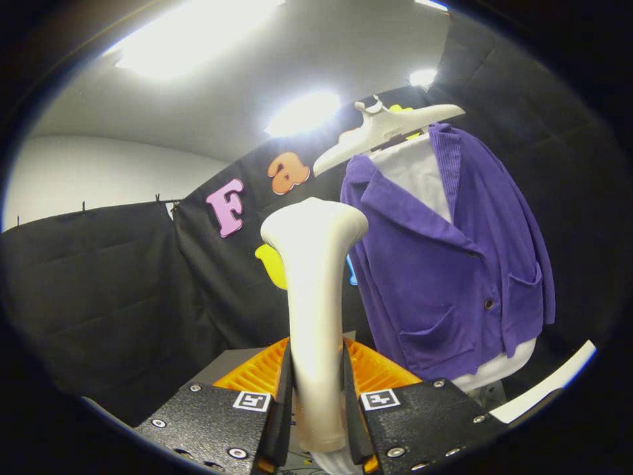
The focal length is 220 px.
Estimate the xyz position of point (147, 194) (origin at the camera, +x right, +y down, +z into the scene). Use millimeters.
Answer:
(-1469, -453, 1423)

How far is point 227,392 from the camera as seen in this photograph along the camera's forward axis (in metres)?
0.057

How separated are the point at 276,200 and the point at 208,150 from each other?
2.101 metres

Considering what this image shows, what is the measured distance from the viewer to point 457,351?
306mm

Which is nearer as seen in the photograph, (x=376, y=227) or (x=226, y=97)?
(x=376, y=227)

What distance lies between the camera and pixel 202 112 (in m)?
1.631

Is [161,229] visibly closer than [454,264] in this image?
No

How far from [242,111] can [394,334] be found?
2664 mm

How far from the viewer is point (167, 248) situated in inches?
41.98

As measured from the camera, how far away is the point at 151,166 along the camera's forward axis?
1539 millimetres

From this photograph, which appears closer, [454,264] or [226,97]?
[454,264]

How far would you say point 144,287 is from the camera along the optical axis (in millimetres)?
821

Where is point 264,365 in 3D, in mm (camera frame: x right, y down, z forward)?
(-28, 78, 93)

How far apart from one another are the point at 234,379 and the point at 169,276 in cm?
122.8

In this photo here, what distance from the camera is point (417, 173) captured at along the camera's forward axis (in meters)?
0.353

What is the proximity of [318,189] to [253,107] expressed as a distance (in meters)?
1.902

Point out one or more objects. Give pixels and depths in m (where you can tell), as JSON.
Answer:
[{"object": "white torso form", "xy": [417, 171], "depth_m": 0.353}, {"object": "purple jacket", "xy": [453, 264], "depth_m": 0.327}, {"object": "garment steamer", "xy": [316, 289], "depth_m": 0.127}, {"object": "white hanger", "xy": [384, 128]}]

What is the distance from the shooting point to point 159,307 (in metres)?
0.853
